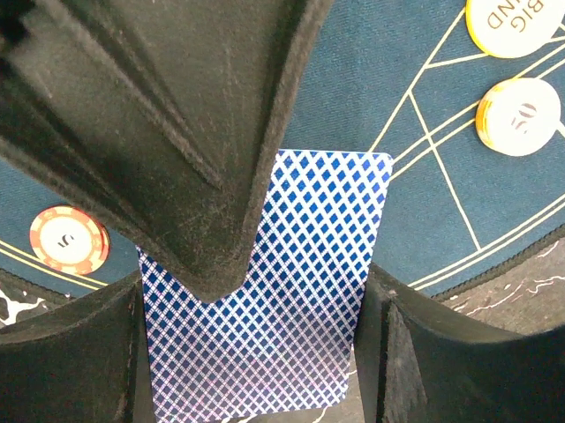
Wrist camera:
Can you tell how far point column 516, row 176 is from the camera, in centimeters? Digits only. 22.4
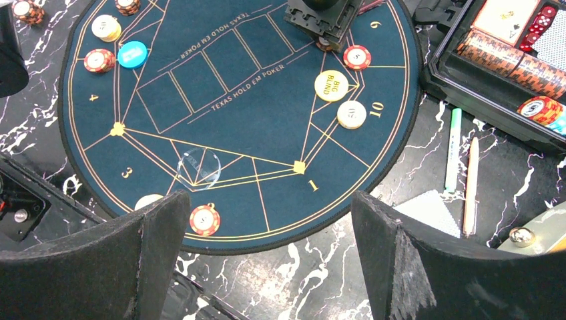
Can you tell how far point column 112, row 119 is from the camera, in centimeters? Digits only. 45.6
